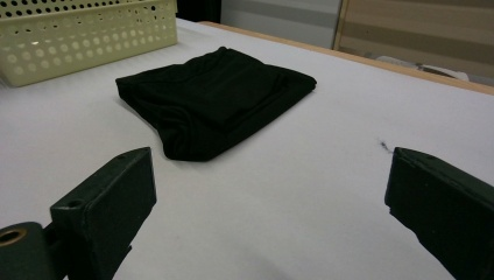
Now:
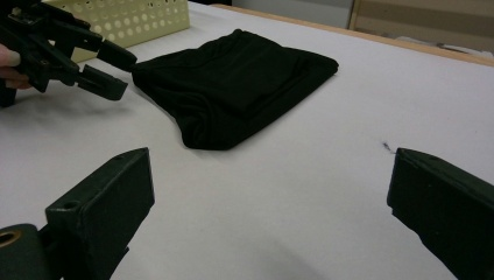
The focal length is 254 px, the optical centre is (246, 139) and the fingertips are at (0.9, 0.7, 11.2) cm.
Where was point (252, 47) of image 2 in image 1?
[235, 64]
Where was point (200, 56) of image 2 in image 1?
[185, 71]
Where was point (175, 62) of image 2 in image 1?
[160, 77]
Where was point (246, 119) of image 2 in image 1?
[225, 132]
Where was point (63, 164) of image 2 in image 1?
[44, 173]
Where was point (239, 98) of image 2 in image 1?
[219, 112]
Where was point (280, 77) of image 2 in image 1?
[260, 93]
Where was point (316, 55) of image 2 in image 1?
[295, 72]
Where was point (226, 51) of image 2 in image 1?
[210, 67]
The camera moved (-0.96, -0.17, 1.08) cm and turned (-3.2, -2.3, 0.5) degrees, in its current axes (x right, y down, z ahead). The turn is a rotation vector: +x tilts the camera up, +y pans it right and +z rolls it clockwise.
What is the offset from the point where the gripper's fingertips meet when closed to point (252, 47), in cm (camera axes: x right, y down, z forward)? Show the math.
Match in image 1: (235, 64)
Lens distortion: small
Corrected for the turn = (235, 64) rotated by (3.2, 2.3, -0.5) degrees = (244, 48)
Parallax in x = 244 - 252 = -8 px, too small to triangulate
Depth by eye: about 33.5 cm
Right of the camera = (x - centre x) * depth / focal length = (252 - 246) * 33.5 / 254 = 0.8 cm
Down from the camera = (y - centre y) * depth / focal length = (47 - 139) * 33.5 / 254 = -12.1 cm
Offset = (right, down, depth) - fingertips = (0.8, -12.1, 33.5) - (0.9, 0.7, 11.2) = (-0.1, -12.8, 22.3) cm
Between the fingers? no
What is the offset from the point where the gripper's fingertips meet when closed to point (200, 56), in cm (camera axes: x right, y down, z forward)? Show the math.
Match in image 1: (185, 71)
Lens distortion: small
Corrected for the turn = (185, 71) rotated by (3.2, 2.3, -0.5) degrees = (194, 57)
Parallax in x = 194 - 200 = -6 px, too small to triangulate
Depth by eye: about 32.5 cm
Right of the camera = (x - centre x) * depth / focal length = (200 - 246) * 32.5 / 254 = -5.9 cm
Down from the camera = (y - centre y) * depth / focal length = (56 - 139) * 32.5 / 254 = -10.6 cm
Offset = (right, down, depth) - fingertips = (-5.9, -10.6, 32.5) - (0.9, 0.7, 11.2) = (-6.8, -11.3, 21.3) cm
Between the fingers? no
